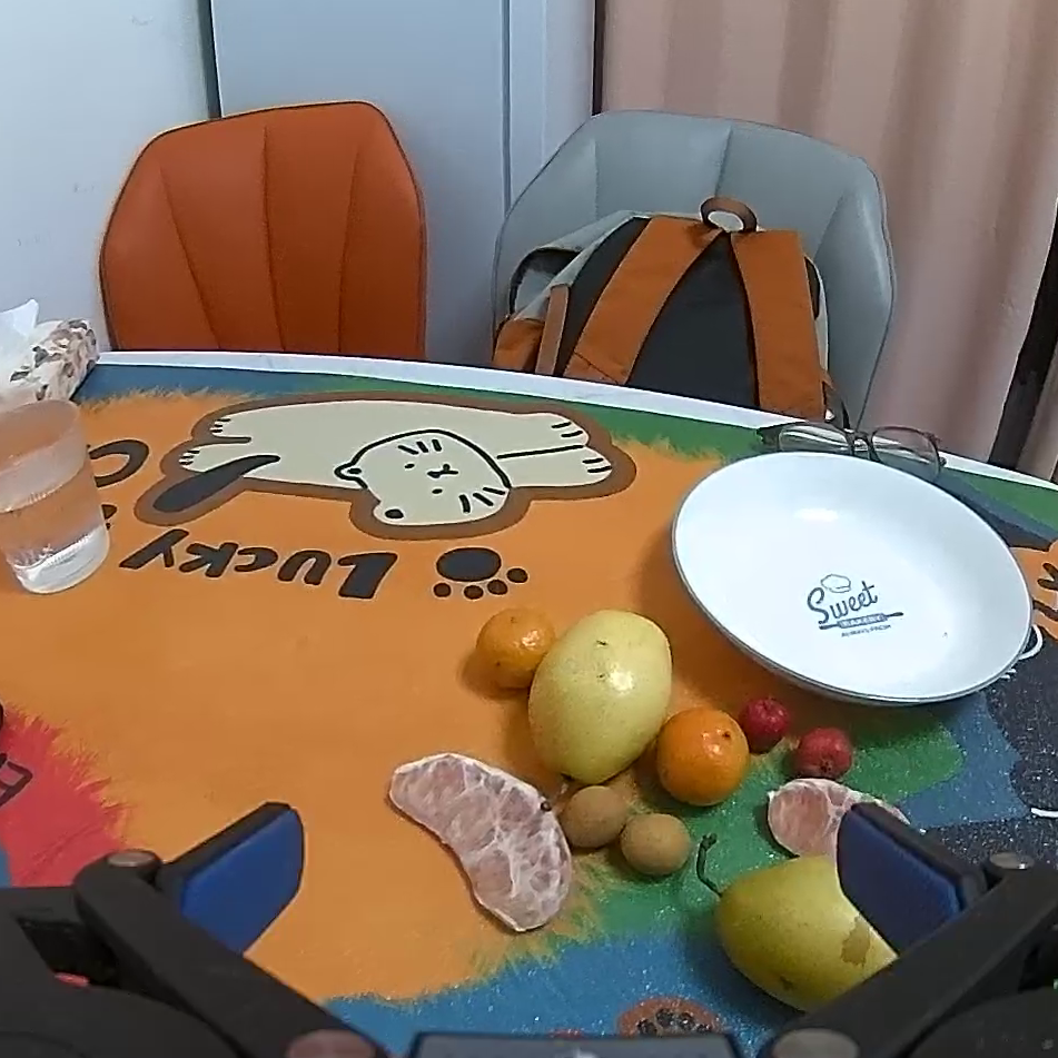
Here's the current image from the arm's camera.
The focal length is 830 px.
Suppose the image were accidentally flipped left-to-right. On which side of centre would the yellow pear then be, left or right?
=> left
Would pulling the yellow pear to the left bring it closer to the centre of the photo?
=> yes
